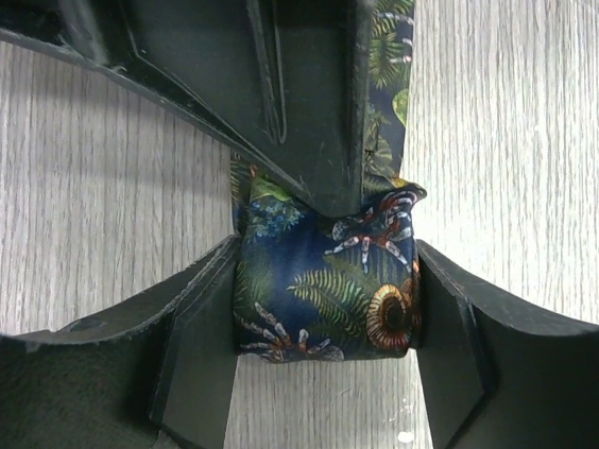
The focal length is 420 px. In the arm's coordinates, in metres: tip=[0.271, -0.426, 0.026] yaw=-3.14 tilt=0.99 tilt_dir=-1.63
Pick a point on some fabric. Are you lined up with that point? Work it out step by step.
Fabric: pixel (327, 289)
Spot straight below the gripper: (327, 247)
Gap right in the picture ~ -0.002 m
Gap up in the picture ~ -0.011 m
Picture right, in the arm's axes = (cos(yaw), sin(yaw)) = (cos(-3.14), sin(-3.14)) = (-1.000, -0.002)
Picture up, in the arm's axes = (-sin(yaw), cos(yaw)) = (0.002, -1.000)
Move = gap right * picture right + gap up * picture up = -0.002 * (-1.000, -0.002) + (-0.011) * (0.002, -1.000) = (0.002, 0.011) m
Goal = tip + move = (0.271, -0.426) + (0.002, 0.011) = (0.273, -0.415) m
Distance to move = sqrt(0.002**2 + 0.011**2) = 0.011 m
Lined up (within 0.02 m)? 0.011 < 0.02, so yes
